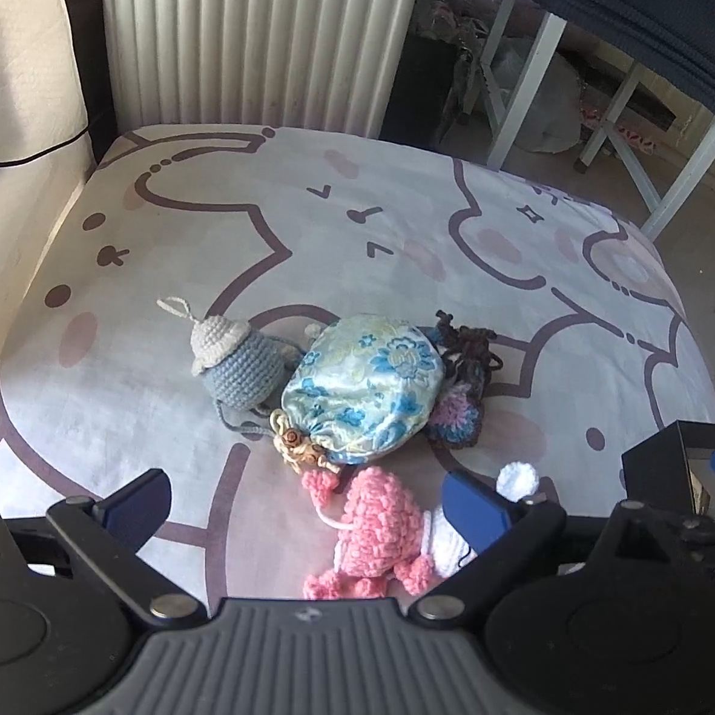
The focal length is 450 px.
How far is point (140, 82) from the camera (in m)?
0.456
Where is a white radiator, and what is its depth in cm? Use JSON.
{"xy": [260, 25], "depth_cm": 39.0}
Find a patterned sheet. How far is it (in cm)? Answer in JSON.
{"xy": [369, 219], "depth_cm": 40.6}
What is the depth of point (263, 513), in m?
0.259
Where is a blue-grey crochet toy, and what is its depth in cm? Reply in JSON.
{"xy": [236, 367], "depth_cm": 25.9}
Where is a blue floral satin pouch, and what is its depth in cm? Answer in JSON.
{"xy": [363, 388], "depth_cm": 24.1}
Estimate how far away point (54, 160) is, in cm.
36.4
